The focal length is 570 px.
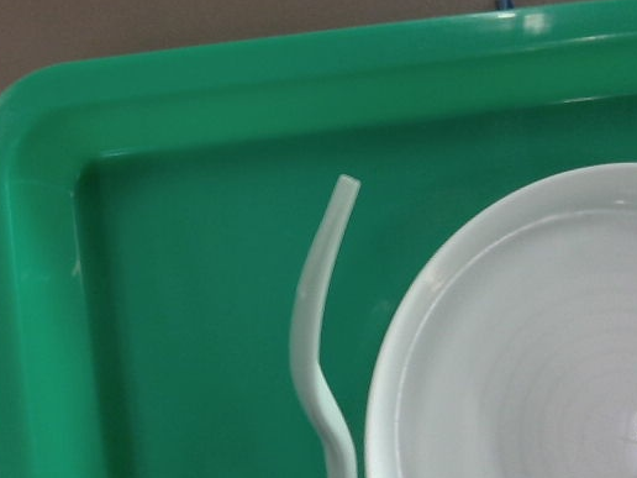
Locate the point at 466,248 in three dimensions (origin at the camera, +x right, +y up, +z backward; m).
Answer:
(0.051, -0.003, -0.200)

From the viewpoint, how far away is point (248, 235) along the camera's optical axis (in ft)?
0.671

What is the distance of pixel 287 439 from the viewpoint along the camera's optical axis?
0.200 meters

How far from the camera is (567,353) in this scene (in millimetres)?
204

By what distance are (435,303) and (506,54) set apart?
0.085m

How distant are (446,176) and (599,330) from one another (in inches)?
2.98

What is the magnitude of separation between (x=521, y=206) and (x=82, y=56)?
0.547ft

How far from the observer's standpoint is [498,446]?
0.656 feet

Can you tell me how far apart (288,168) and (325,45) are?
0.153ft

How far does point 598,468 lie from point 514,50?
0.474ft

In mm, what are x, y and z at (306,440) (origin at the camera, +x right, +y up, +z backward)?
(-4, -70, -201)

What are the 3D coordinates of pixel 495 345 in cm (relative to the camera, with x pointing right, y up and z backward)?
(6.1, -3.7, -20.2)

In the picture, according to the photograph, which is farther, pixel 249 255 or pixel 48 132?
pixel 249 255

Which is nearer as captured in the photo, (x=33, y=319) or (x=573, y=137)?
(x=33, y=319)

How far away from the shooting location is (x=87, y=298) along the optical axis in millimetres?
197

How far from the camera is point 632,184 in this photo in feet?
0.661

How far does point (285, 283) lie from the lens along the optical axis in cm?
20.4

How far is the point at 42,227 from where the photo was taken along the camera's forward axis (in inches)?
7.27

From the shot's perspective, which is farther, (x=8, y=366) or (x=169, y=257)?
(x=169, y=257)

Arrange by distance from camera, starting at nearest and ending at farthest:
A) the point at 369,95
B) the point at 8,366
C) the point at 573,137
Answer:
the point at 8,366 → the point at 369,95 → the point at 573,137

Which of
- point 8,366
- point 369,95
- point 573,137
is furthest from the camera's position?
point 573,137

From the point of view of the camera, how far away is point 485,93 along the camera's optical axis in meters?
0.204
